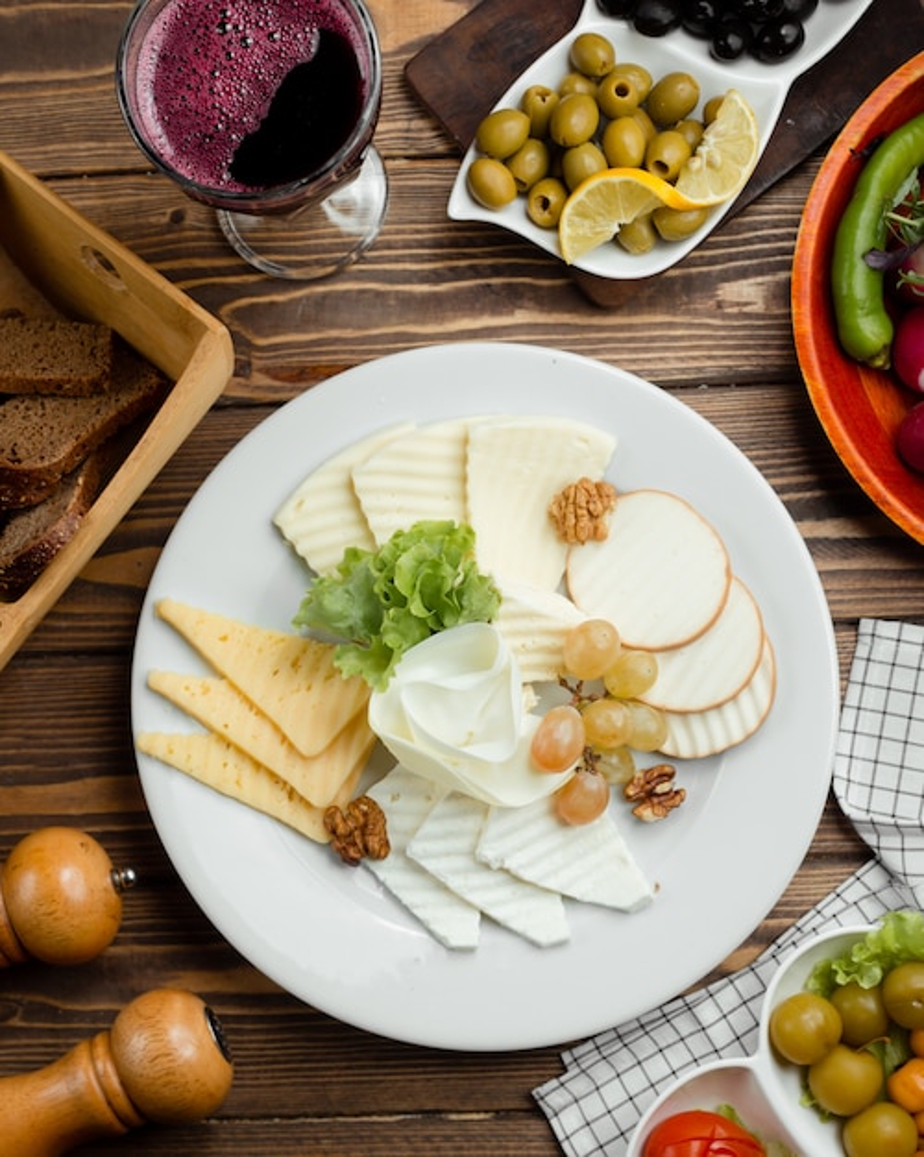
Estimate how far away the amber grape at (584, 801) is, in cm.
74.3
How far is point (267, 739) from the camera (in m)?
0.761
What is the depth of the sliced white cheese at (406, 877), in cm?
76.2
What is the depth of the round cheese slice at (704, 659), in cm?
75.5
